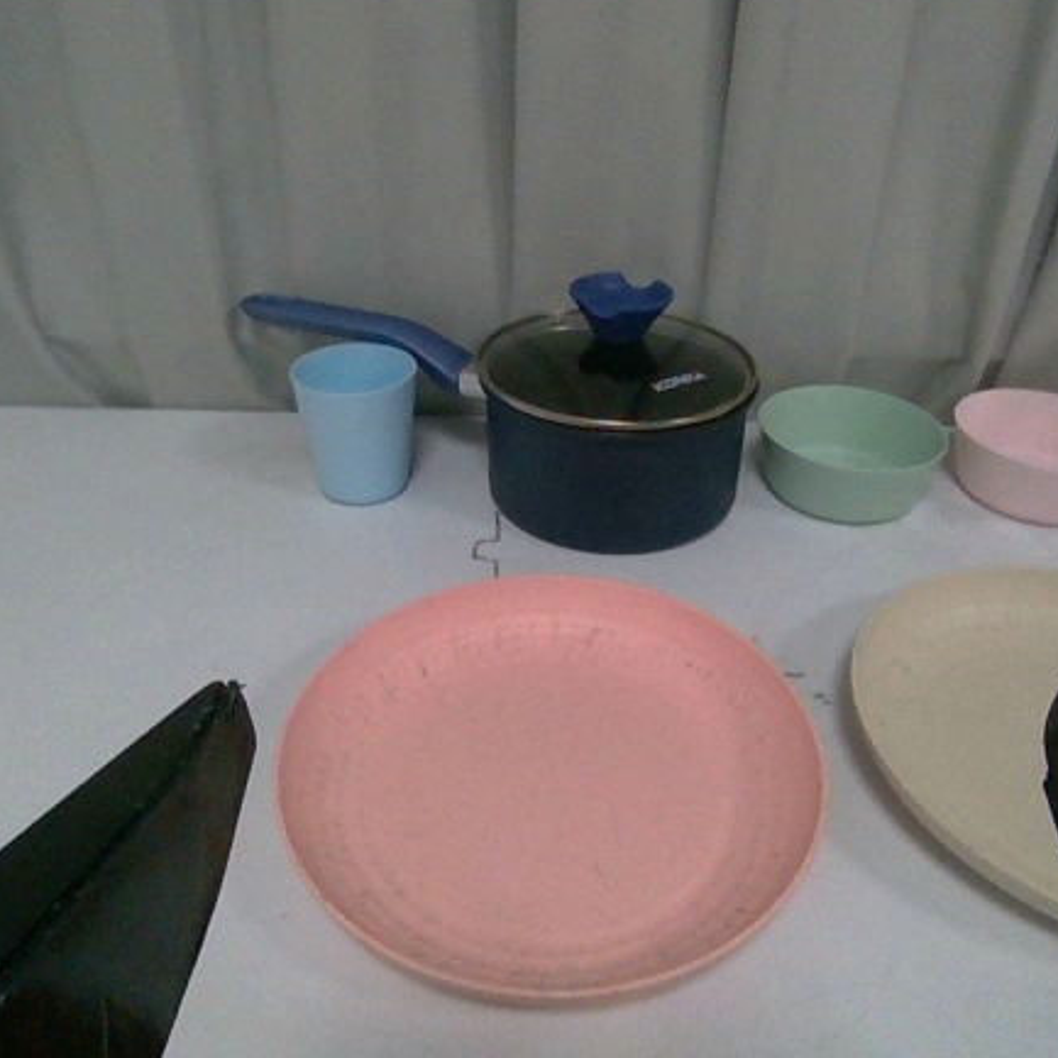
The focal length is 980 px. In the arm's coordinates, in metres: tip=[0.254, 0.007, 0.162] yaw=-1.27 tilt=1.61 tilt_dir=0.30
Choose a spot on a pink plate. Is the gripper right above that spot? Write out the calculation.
Pink plate: pixel (553, 773)
Going straight down, the gripper lands: below the picture
Gap right in the picture ≈ 0.008 m
Gap up in the picture ≈ 0.242 m
Picture right, in the arm's axes = (cos(yaw), sin(yaw)) = (cos(-1.27), sin(-1.27)) = (0.296, -0.955)
Picture up, in the arm's axes = (-sin(yaw), cos(yaw)) = (0.955, 0.296)
Move = gap right × picture right + gap up × picture up = 0.008 × (0.296, -0.955) + 0.242 × (0.955, 0.296) = (0.233, 0.064) m
Target = tip + move = (0.254, 0.007) + (0.233, 0.064) = (0.487, 0.071) m
Length of the move = √(0.233² + 0.064²) = 0.242 m
Lined up (within 0.02 m)? 0.242 ≥ 0.02, so no
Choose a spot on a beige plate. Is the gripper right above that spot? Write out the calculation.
Beige plate: pixel (993, 704)
Going straight down, the gripper lands: below the picture
Gap right in the picture ≈ 0.217 m
Gap up in the picture ≈ 0.277 m
Picture right, in the arm's axes = (cos(yaw), sin(yaw)) = (cos(-1.27), sin(-1.27)) = (0.296, -0.955)
Picture up, in the arm's axes = (-sin(yaw), cos(yaw)) = (0.955, 0.296)
Move = gap right × picture right + gap up × picture up = 0.217 × (0.296, -0.955) + 0.277 × (0.955, 0.296) = (0.329, -0.125) m
Target = tip + move = (0.254, 0.007) + (0.329, -0.125) = (0.583, -0.118) m
Length of the move = √(0.329² + (-0.125)²) = 0.352 m
Lined up (within 0.02 m)? 0.352 ≥ 0.02, so no
